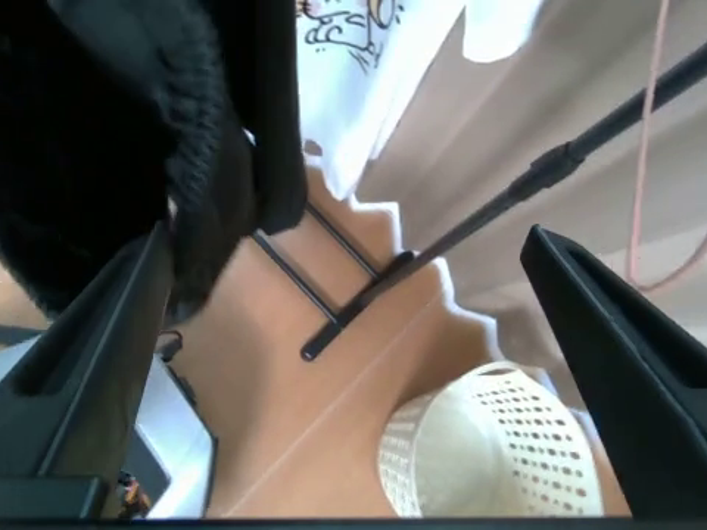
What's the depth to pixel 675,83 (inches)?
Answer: 14.1
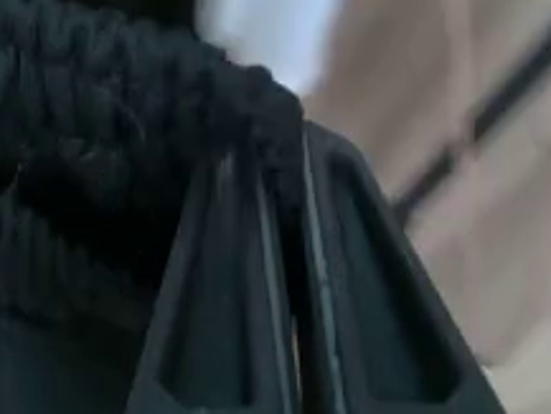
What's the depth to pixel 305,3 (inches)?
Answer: 26.8
